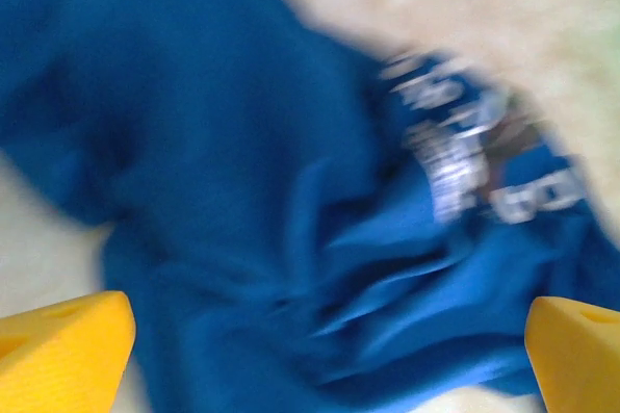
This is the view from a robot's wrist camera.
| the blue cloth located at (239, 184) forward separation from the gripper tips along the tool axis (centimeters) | 9 |
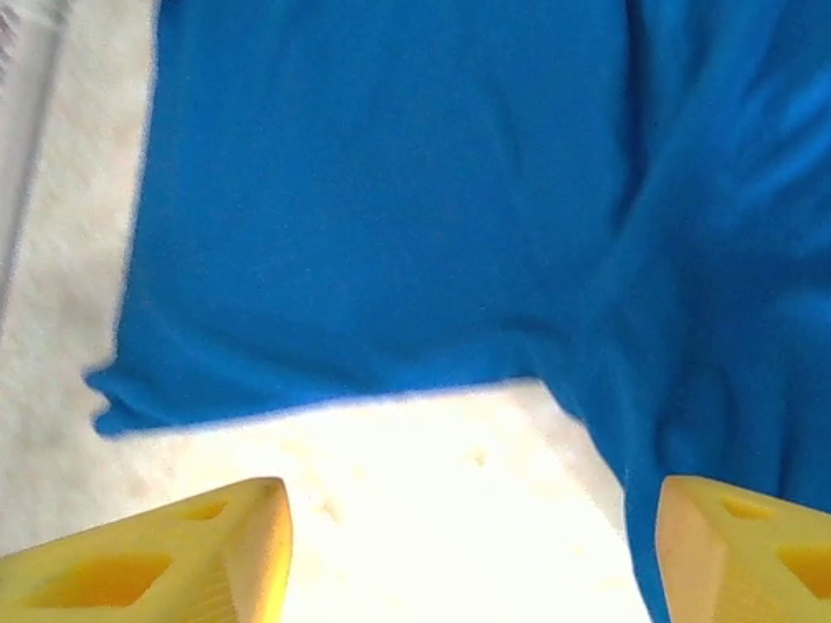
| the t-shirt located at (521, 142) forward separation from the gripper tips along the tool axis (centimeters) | 25 |
